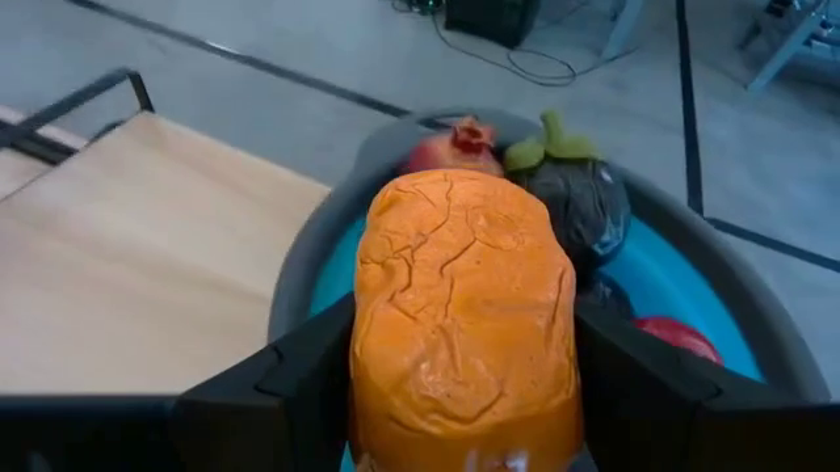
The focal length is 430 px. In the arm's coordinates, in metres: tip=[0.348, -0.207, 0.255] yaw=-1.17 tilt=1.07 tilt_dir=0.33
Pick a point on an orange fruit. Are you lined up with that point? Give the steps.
Orange fruit: at (458, 382)
Going straight down, the gripper lands at: (461, 312)
Error right in the picture ≈ -0.007 m
Error up in the picture ≈ -0.029 m
Picture right, in the arm's axes = (cos(yaw), sin(yaw)) = (cos(-1.17), sin(-1.17)) = (0.390, -0.921)
Picture up, in the arm's axes = (-sin(yaw), cos(yaw)) = (0.921, 0.390)
Move = error right × picture right + error up × picture up = -0.007 × (0.390, -0.921) + (-0.029) × (0.921, 0.390) = (-0.029, -0.005) m
New position = tip + move = (0.348, -0.207) + (-0.029, -0.005) = (0.319, -0.212) m
Distance to move = √((-0.029)² + (-0.005)²) = 0.029 m
Lined up (within 0.02 m)? 0.029 ≥ 0.02, so no
